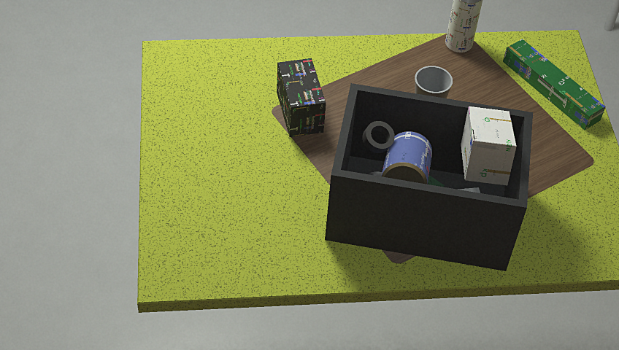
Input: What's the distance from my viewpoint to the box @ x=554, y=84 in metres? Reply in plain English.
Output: The depth is 1.97 m.
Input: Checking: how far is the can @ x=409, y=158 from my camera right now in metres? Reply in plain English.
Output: It's about 1.69 m away.
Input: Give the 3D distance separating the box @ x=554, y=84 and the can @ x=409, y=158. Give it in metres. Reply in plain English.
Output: About 0.43 m.
